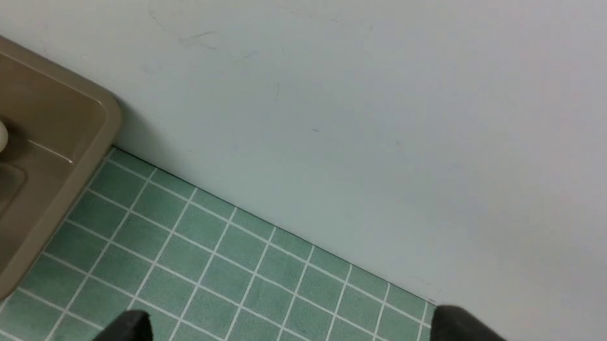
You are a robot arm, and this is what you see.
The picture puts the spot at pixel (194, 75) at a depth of 0.498 m.
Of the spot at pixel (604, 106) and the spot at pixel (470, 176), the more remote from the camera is the spot at pixel (470, 176).
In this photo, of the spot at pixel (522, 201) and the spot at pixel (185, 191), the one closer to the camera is the spot at pixel (522, 201).
